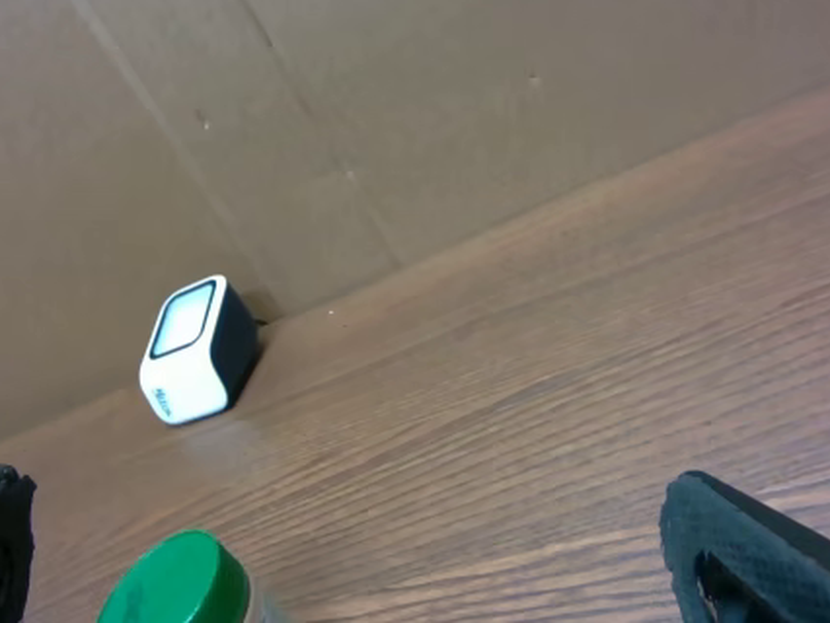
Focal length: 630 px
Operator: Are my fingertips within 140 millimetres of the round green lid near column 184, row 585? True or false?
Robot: false
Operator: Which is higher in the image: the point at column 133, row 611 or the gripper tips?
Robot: the gripper tips
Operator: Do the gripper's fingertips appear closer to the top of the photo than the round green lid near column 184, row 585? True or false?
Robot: true
